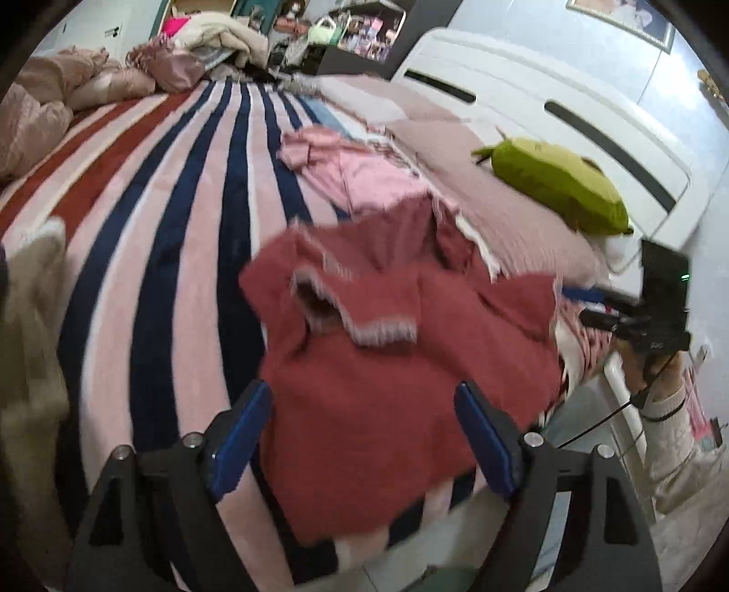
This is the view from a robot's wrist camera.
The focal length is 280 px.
Prompt: What's the camera's distance to the red sweater seen at <387, 364>? Tell me briefly.
Response: It's 6 inches away.

Prompt: Depth comparison between the point at <284, 325> and the striped blanket seen at <151, 237>: which is farther? Tell me briefly.
Response: It would be the striped blanket seen at <151, 237>.

Prompt: Is it the bed seen at <182, 191> or the point at <370, 170> that's farther from the camera? Tell me briefly.
Response: The point at <370, 170> is further.

Prompt: Which is closer to where the photo was taken from, the point at <595, 234> or the point at <310, 274>? Tell me briefly.
Response: The point at <310, 274>, by the look of it.

Prompt: Seen from the camera, which is farther off, the point at <440, 463> or the point at <572, 256>? Tell me briefly.
Response: The point at <572, 256> is deeper.

Prompt: Taking depth into account, what's the distance between the bed seen at <182, 191> and the red sweater seen at <387, 364>? Tell me briefly.
Response: Around 12 inches, point to point.

Prompt: So how far away from us is the point at <275, 515> in this picture? Tell me briefly.
Response: Estimated at 5 inches.

Prompt: How far would I have to move to get from the point at <440, 463> to the striped blanket seen at <151, 237> in a straight line? Tell me briefly.
Response: Estimated: 12 inches.

